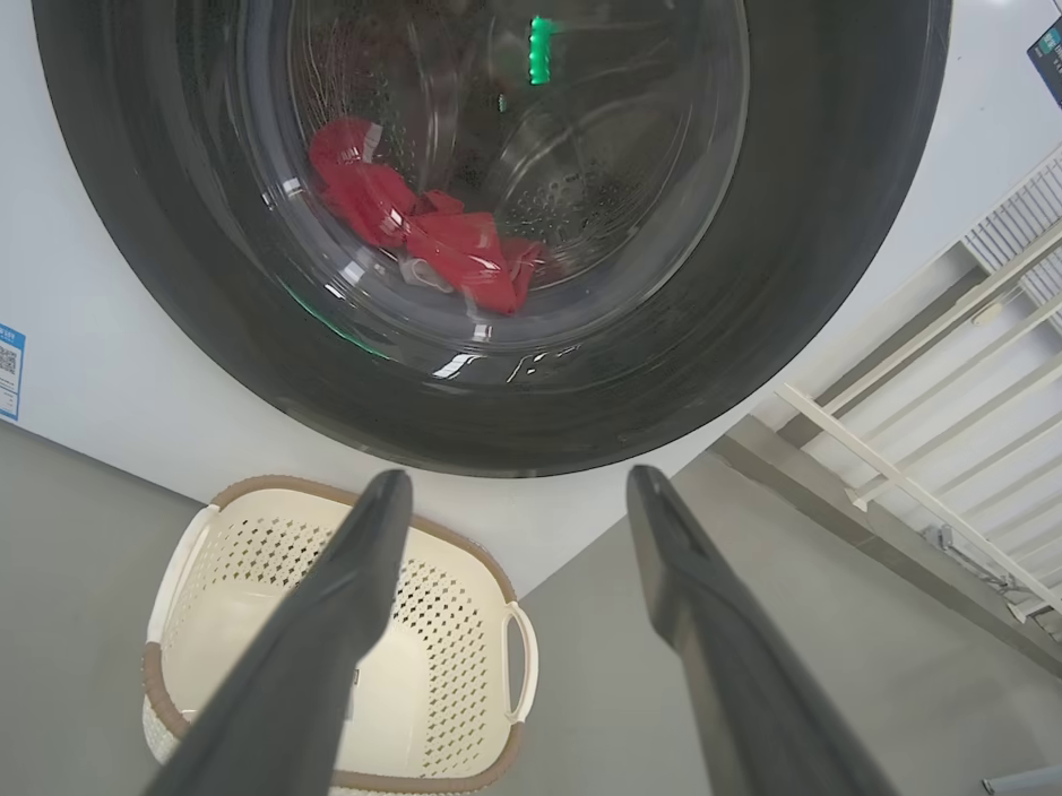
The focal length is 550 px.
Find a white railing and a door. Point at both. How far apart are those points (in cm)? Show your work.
White railing: pixel (1037, 396), depth ≈ 126.8 cm
Door: pixel (166, 284), depth ≈ 36.3 cm
Gap in the image plane ≈ 147.6 cm
Depth gap = 126.8 - 36.3 = 90.5 cm
Distance = √(gap in the image plane² + depth gap²) = √(147.6² + 90.5²) = 173.1 cm
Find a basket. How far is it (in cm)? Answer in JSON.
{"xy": [183, 565], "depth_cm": 38.2}
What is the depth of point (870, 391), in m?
1.355
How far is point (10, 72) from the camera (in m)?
0.319
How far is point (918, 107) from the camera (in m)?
0.283
